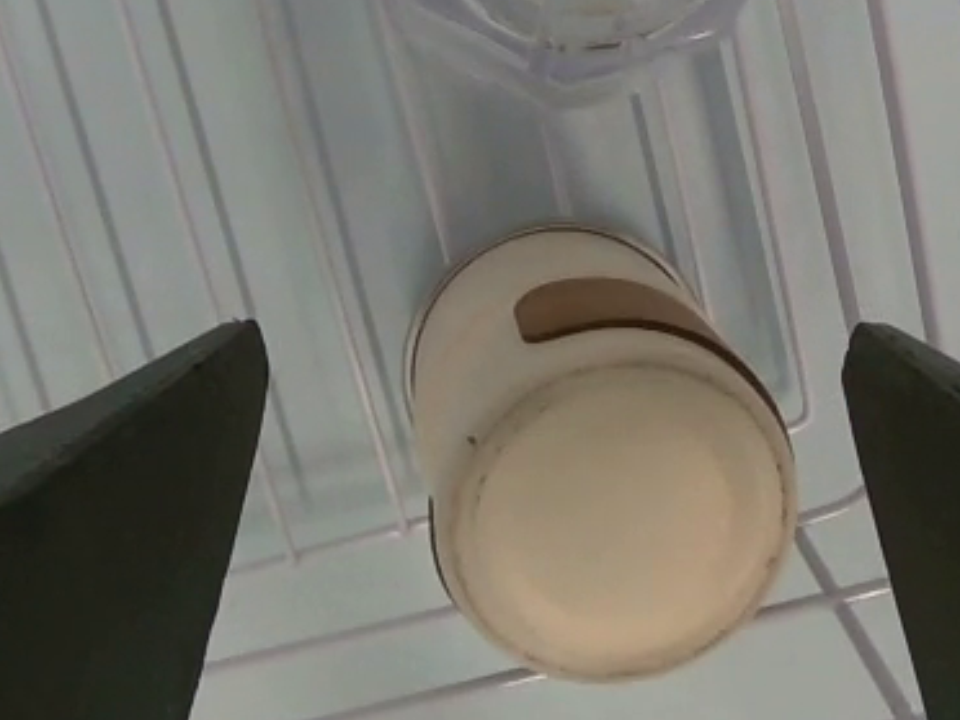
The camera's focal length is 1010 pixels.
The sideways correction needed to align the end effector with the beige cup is 0.009 m to the right.
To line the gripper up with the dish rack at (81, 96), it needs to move 0.122 m to the left.
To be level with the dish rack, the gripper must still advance 0.109 m.
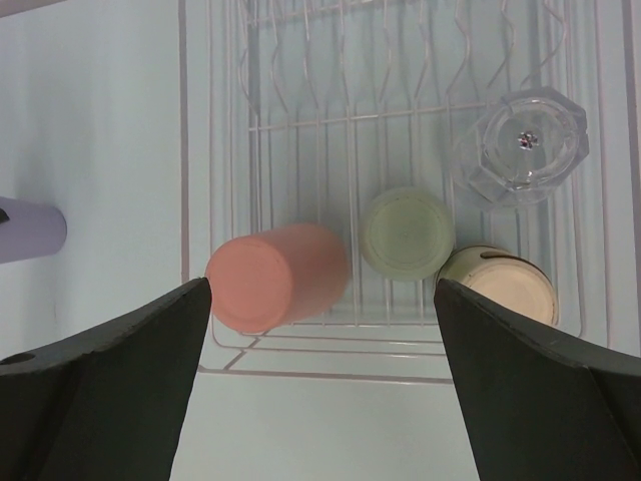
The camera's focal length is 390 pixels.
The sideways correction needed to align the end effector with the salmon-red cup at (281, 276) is 0.025 m to the left.
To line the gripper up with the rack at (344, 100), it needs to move 0.020 m to the right.
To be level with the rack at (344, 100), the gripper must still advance 0.269 m.
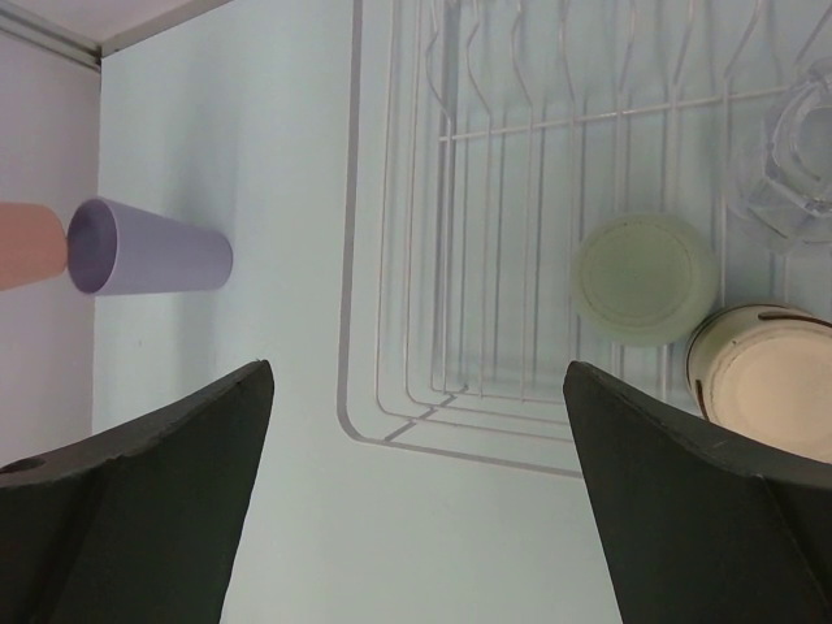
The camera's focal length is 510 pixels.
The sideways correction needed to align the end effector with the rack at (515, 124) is 0.071 m to the right.
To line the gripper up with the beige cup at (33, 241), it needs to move 0.297 m to the left.
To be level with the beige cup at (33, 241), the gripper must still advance 0.206 m.
